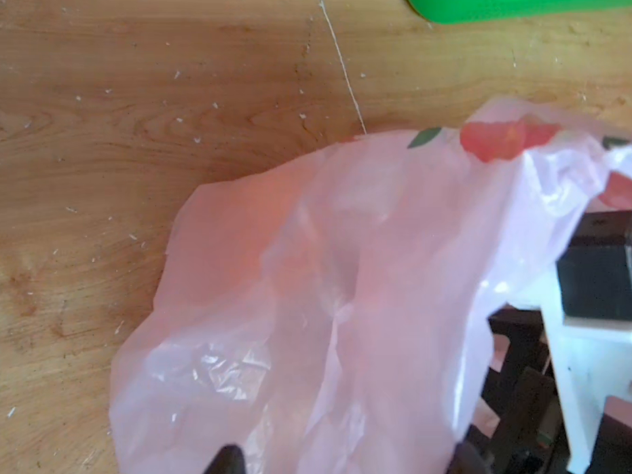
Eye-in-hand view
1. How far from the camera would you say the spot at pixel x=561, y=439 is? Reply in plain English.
Maybe 184 mm.
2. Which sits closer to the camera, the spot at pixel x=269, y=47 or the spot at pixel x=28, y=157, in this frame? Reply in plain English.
Going with the spot at pixel x=28, y=157.
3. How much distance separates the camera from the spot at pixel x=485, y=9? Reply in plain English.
358 mm or so.
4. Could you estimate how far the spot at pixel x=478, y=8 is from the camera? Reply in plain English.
It's about 356 mm away.
